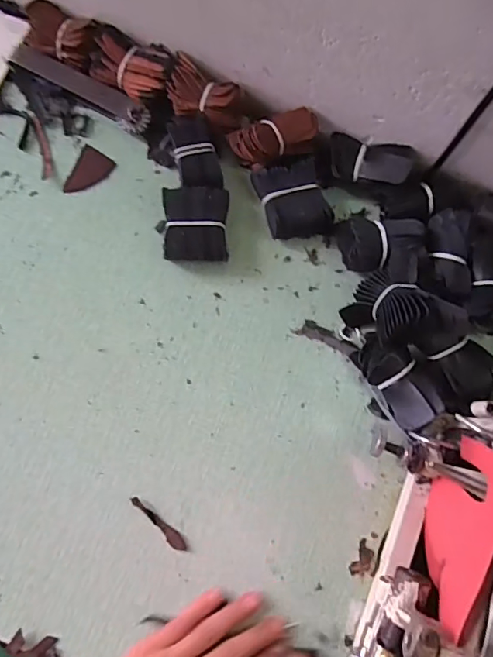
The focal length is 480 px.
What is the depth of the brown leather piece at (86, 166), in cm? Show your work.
Edge pixels: (91, 146), (66, 193)
Actual span ≈ 5.3 cm
Apparent span = sqrt((91 - 66)^2 + (193 - 146)^2) = 53 px
Depth = focal length * actual span / apparent span = 480 * 5.3 / 53 = 48.0 cm
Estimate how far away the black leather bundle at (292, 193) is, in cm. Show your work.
Edge pixels: (280, 166), (308, 238)
Actual span ≈ 7.5 cm
Apparent span = sqrt((308 - 280)^2 + (238 - 166)^2) = 77 px
Depth = focal length * actual span / apparent span = 480 * 7.5 / 77 = 46.8 cm
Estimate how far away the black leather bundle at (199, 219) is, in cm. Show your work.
Edge pixels: (195, 187), (195, 261)
Actual span ≈ 7.2 cm
Apparent span = 261 - 187 = 74 px
Depth = focal length * actual span / apparent span = 480 * 7.2 / 74 = 46.7 cm
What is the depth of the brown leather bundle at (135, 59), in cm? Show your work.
Edge pixels: (92, 52), (167, 80)
Actual span ≈ 7.8 cm
Apparent span = sqrt((167 - 92)^2 + (80 - 52)^2) = 80 px
Depth = focal length * actual span / apparent span = 480 * 7.8 / 80 = 46.8 cm
